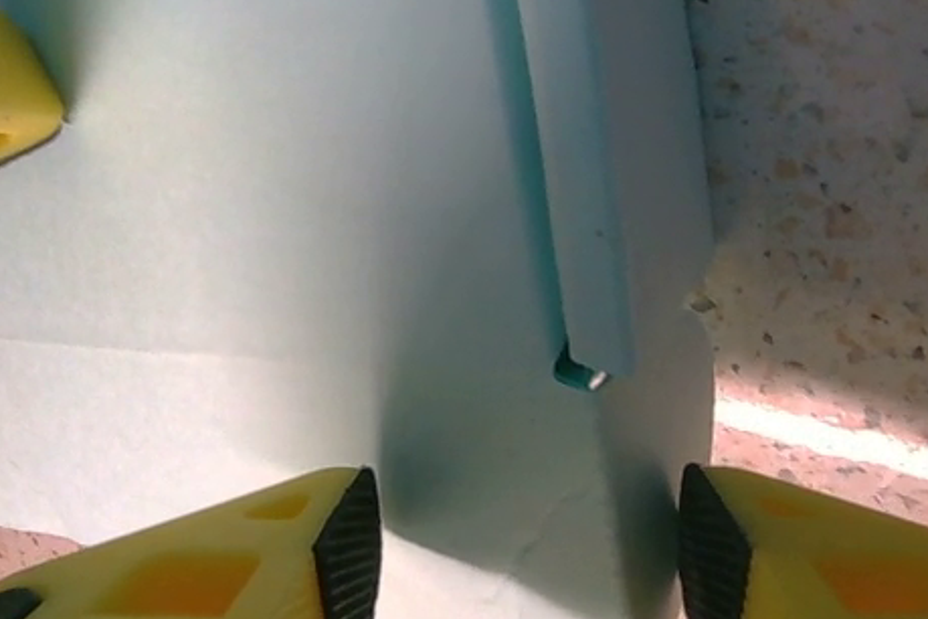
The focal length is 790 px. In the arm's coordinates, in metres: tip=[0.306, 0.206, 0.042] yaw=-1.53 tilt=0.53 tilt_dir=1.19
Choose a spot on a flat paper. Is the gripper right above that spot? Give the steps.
Flat paper: pixel (271, 124)
Going straight down, the gripper lands at: (528, 506)
Error right in the picture ~ -0.029 m
Error up in the picture ~ 0.044 m
Picture right, in the arm's axes = (cos(yaw), sin(yaw)) = (cos(-1.53), sin(-1.53)) = (0.041, -0.999)
Picture up, in the arm's axes = (-sin(yaw), cos(yaw)) = (0.999, 0.041)
Move = error right * picture right + error up * picture up = -0.029 * (0.041, -0.999) + 0.044 * (0.999, 0.041) = (0.043, 0.031) m
Goal = tip + move = (0.306, 0.206) + (0.043, 0.031) = (0.349, 0.237) m
Length of the move = sqrt(0.043**2 + 0.031**2) = 0.053 m
Lined up (within 0.02 m)? 0.053 >= 0.02, so no
